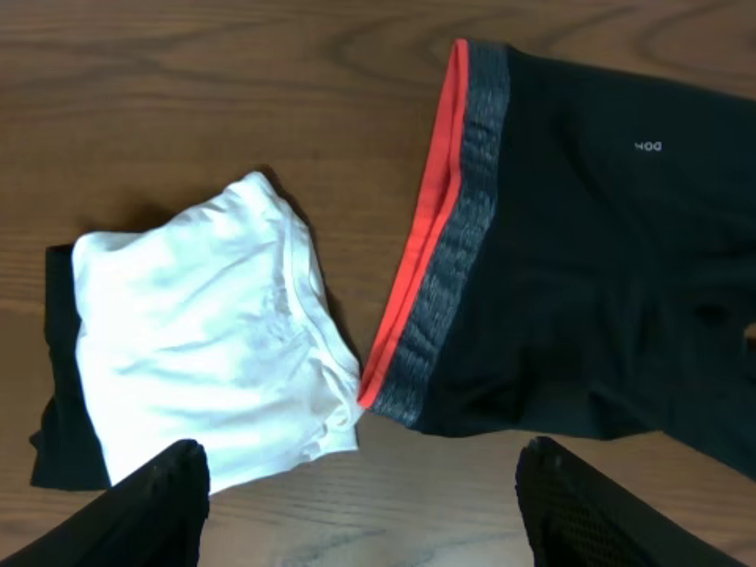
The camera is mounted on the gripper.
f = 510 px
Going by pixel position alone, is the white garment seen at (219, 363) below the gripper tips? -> No.
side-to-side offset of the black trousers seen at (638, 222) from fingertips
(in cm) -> Right by 23.8 centimeters.
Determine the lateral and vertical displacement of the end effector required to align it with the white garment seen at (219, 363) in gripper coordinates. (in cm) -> Left by 10.8 centimeters, then down by 15.0 centimeters.
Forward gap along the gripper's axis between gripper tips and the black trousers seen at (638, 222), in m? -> About 0.351 meters.
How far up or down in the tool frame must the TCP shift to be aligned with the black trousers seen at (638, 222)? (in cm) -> Down by 7.5 centimeters.
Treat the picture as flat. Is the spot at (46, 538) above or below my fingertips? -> Below.
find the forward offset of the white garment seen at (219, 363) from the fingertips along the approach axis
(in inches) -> About 9.7 inches.
